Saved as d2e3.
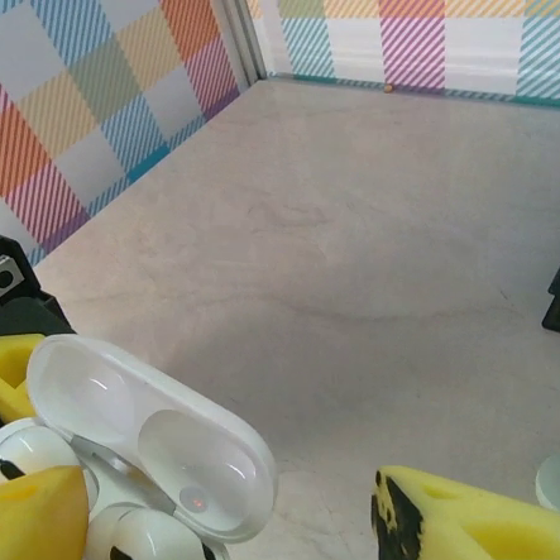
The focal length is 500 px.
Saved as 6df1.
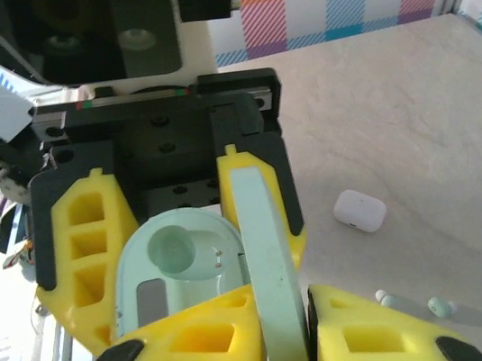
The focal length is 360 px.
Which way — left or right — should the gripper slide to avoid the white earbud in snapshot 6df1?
Left.

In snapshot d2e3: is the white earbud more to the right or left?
Left.

